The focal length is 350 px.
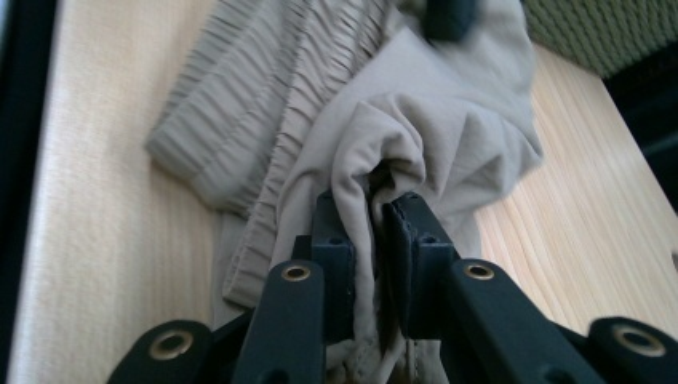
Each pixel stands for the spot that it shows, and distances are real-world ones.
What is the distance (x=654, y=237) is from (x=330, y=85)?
0.41m

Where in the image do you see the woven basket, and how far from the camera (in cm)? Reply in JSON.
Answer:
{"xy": [608, 32], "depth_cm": 40.0}

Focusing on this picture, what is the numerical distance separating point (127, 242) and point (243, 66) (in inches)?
2.55

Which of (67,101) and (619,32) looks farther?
(619,32)

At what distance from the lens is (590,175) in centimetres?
32.5

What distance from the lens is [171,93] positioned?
0.12 metres

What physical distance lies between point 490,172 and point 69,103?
0.14 m

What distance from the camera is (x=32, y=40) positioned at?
11.0cm

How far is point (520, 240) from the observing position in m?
0.21

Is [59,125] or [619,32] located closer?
[59,125]

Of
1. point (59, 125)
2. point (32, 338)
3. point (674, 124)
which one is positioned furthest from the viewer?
point (674, 124)

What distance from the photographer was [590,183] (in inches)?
12.52

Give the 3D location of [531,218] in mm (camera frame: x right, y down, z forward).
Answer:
(130, 18, 232)

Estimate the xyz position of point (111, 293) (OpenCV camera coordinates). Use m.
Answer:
(-0.062, 0.028, 0.094)

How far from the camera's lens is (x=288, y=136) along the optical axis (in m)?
0.10

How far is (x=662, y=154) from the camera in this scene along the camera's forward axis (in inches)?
64.41

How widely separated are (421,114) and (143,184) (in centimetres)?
8.8

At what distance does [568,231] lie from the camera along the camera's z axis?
0.26 m
